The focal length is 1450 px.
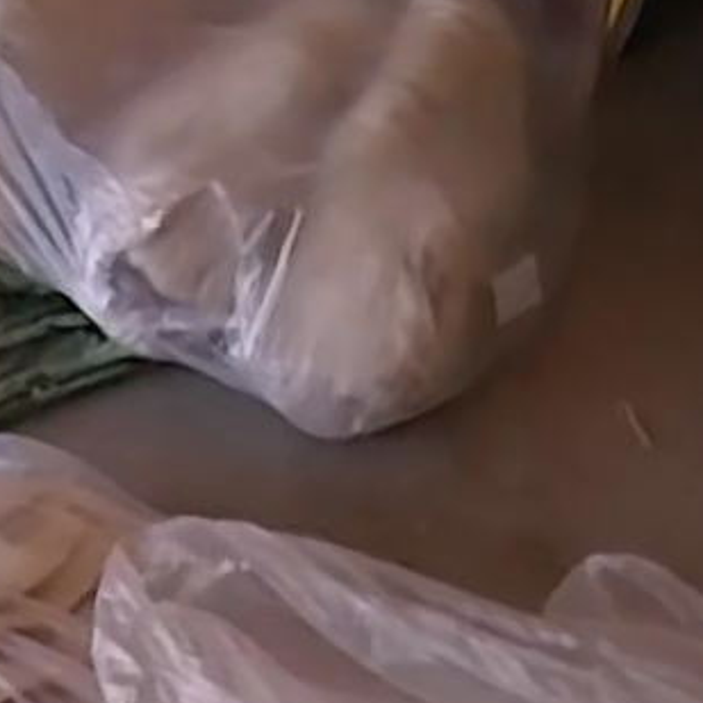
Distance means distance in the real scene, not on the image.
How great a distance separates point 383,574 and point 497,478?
0.332m

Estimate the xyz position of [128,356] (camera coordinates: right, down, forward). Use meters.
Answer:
(-0.167, 0.003, 1.077)

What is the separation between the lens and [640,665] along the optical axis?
64.9cm

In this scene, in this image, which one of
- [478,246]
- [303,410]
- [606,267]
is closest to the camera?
[303,410]

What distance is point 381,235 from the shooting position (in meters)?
0.990

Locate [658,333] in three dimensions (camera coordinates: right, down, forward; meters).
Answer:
(0.249, -0.014, 1.201)

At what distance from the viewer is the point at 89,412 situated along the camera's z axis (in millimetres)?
1054

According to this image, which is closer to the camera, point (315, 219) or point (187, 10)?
point (315, 219)

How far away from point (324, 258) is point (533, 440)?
0.716 ft

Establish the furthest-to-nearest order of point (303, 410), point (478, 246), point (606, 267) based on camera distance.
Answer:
1. point (606, 267)
2. point (478, 246)
3. point (303, 410)

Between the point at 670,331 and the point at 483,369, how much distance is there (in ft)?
0.713

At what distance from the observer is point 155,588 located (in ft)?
2.390

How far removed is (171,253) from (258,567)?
35.8 cm

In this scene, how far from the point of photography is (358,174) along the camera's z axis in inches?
40.21

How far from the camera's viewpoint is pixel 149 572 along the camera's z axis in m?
0.733

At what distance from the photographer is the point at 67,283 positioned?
104.2 cm

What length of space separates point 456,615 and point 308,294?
0.317m

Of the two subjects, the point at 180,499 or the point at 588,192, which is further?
the point at 588,192

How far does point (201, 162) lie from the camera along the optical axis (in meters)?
1.024

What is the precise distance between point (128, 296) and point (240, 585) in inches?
14.43

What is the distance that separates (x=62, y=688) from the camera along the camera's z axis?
2.292 feet

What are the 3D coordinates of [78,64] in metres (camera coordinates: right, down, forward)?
(-0.201, -0.211, 1.057)
